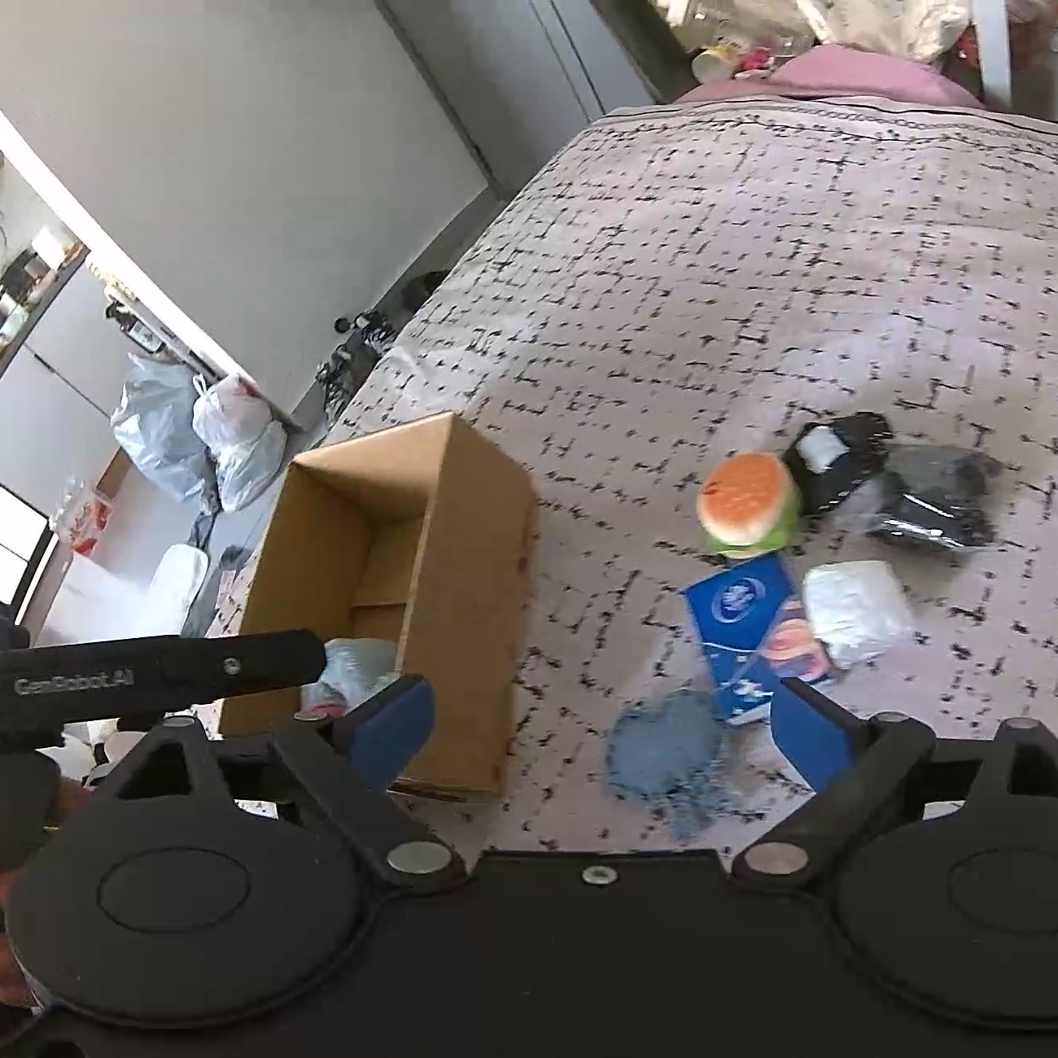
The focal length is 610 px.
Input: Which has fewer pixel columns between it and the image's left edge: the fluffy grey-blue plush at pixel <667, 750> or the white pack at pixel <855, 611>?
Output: the fluffy grey-blue plush
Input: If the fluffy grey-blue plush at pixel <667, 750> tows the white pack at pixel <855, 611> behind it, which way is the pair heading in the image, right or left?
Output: left
